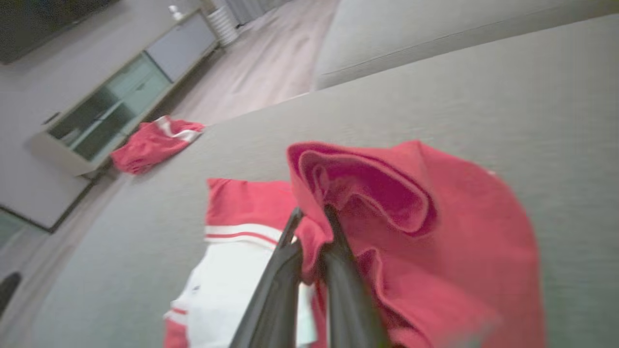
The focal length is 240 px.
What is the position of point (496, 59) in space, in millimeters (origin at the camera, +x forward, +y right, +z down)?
(258, 210, -150)

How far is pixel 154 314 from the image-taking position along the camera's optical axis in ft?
0.834

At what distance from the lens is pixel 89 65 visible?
6.088 ft

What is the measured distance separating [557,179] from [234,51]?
3.104 m

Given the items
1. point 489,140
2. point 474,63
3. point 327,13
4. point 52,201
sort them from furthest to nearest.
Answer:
point 327,13
point 52,201
point 474,63
point 489,140

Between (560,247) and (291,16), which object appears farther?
(291,16)

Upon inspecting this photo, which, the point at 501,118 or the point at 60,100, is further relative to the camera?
the point at 60,100

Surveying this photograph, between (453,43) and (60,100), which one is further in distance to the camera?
(60,100)

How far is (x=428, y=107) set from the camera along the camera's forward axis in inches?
9.80

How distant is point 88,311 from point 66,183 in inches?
82.43

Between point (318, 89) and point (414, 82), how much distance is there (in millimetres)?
304

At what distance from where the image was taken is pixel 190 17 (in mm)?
2341

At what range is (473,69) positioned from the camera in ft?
0.864

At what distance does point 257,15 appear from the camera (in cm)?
339.2

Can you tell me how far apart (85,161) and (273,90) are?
1368 mm

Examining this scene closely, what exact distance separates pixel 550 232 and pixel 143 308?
0.378 meters

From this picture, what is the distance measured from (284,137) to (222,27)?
3291 millimetres

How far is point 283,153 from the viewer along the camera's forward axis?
30.7cm

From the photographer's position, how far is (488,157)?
187 millimetres

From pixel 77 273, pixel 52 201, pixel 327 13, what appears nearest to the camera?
pixel 77 273

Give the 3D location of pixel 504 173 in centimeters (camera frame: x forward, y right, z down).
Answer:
(17.3, 14.5, -1.5)

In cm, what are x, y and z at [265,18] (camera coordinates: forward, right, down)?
(309.1, -58.9, -231.0)

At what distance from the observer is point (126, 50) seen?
2.111 meters
